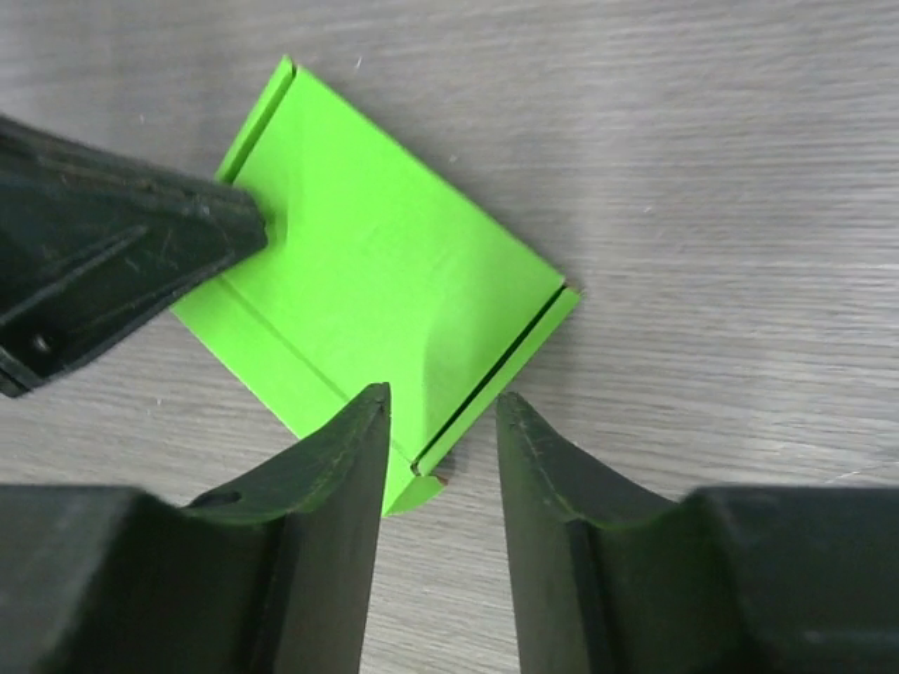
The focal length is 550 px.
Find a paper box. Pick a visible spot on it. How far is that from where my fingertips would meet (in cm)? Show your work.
Where the fingertips would meet: pixel (441, 402), depth ≈ 14.9 cm
Paper box: pixel (385, 280), depth ≈ 18.4 cm
Forward = object depth - fingertip depth = 18.4 - 14.9 = 3.5 cm
Right of the fingertips ≈ -1.9 cm
Down from the fingertips ≈ -3.7 cm
Total distance = sqrt(forward^2 + right^2 + down^2) = sqrt(3.5^2 + (-1.9)^2 + (-3.7)^2) = 5.4 cm
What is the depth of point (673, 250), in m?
0.179
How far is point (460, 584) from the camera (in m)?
0.213
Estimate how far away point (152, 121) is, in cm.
23.7
